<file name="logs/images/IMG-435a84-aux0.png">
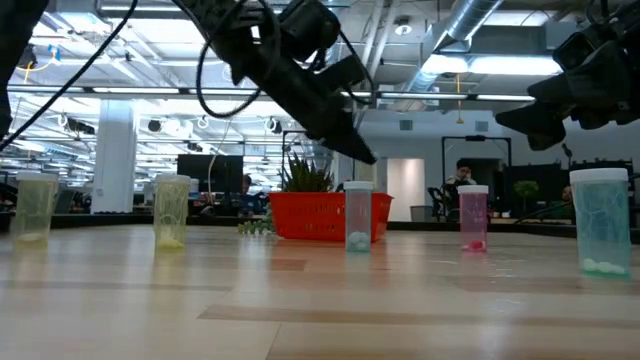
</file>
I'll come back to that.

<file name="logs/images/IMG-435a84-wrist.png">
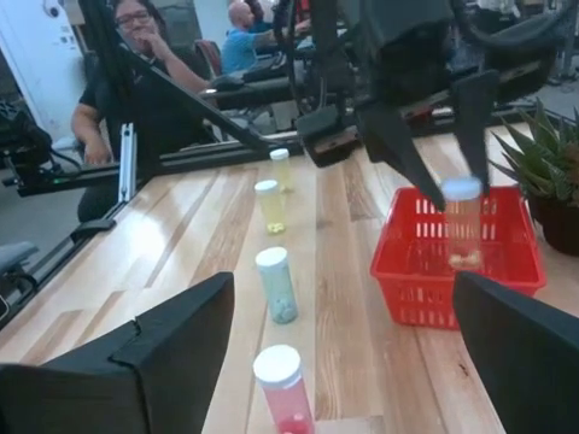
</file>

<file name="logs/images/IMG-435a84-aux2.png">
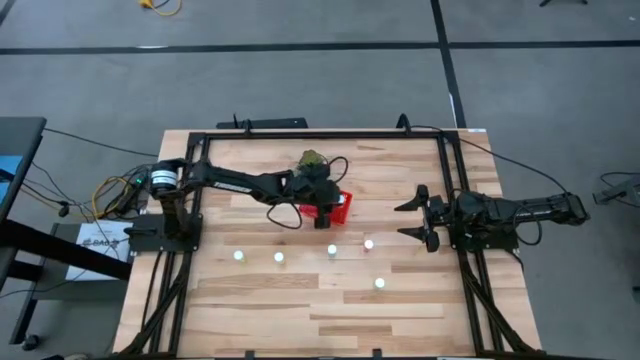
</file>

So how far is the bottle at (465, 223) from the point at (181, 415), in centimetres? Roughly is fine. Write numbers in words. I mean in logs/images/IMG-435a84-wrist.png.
twenty-two centimetres
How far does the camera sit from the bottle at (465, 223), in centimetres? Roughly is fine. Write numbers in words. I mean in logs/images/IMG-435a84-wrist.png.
twenty-five centimetres
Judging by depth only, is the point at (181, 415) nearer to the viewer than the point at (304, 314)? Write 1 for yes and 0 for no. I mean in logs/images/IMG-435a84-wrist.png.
1
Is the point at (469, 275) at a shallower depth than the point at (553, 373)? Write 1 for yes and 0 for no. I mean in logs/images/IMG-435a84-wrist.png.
0
